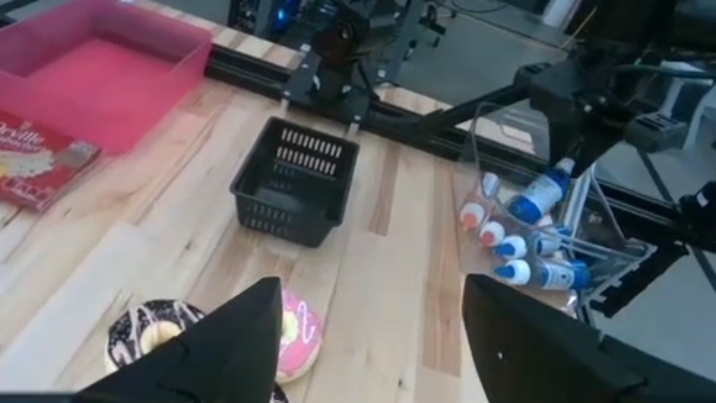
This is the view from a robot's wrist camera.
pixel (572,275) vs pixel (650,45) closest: Pixel (650,45)
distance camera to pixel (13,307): 35.4 centimeters
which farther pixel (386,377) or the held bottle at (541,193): The held bottle at (541,193)
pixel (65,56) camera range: 62.5 centimeters
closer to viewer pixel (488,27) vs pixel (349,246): Pixel (349,246)
